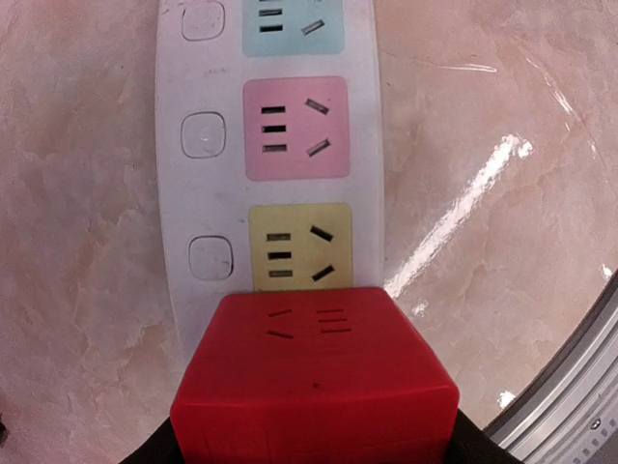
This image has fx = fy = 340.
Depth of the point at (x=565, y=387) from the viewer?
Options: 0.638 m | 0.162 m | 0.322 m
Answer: 0.162 m
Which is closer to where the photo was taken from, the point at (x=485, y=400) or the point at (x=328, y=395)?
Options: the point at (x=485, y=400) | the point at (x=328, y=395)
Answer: the point at (x=328, y=395)
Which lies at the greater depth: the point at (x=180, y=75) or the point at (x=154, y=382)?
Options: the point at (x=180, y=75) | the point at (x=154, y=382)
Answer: the point at (x=154, y=382)
